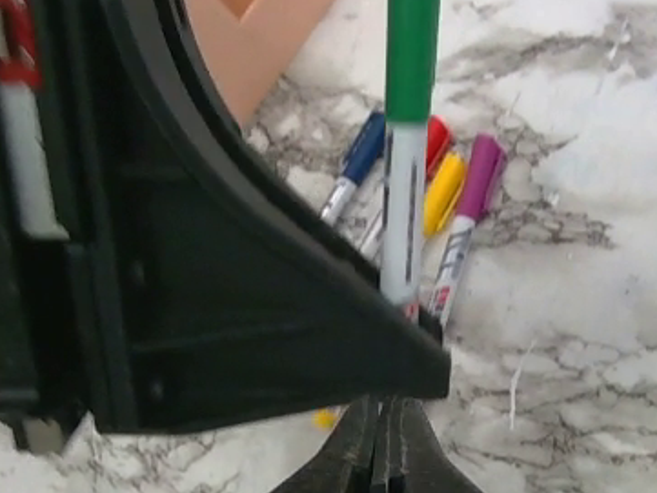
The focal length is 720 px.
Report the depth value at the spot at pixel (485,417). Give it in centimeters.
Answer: About 29.1 cm.
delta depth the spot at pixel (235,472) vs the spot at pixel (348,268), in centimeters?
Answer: About 17.2 cm.
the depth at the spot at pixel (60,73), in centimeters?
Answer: About 14.0 cm.
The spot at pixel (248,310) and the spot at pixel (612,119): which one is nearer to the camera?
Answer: The spot at pixel (248,310).
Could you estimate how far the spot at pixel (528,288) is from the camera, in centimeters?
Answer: About 30.3 cm.
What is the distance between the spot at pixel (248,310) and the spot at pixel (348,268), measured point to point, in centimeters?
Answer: About 2.6 cm.
